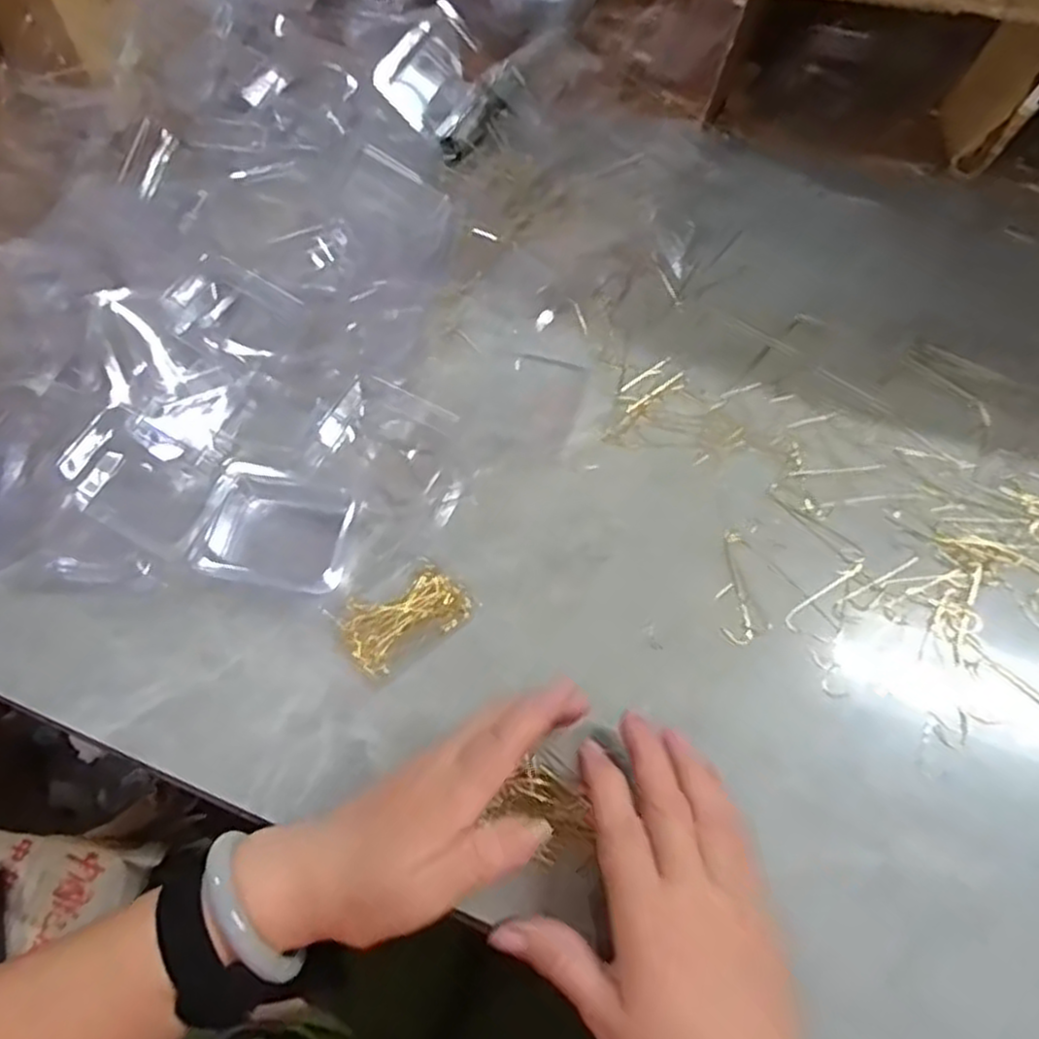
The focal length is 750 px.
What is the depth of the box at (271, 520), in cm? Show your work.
Endpoints: (200, 513), (344, 544)
Physical size ≈ 8.8 cm
Size in pixels = √((344 - 200)² + (544 - 513)²) = 147 px
Depth = focal length × physical size / size in pixels = 750 × 8.8 / 147 = 44.9 cm
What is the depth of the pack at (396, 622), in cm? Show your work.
Endpoints: (345, 653), (454, 579)
Physical size ≈ 7.3 cm
Size in pixels = √((454 - 345)² + (653 - 579)²) = 132 px
Depth = focal length × physical size / size in pixels = 750 × 7.3 / 132 = 41.5 cm
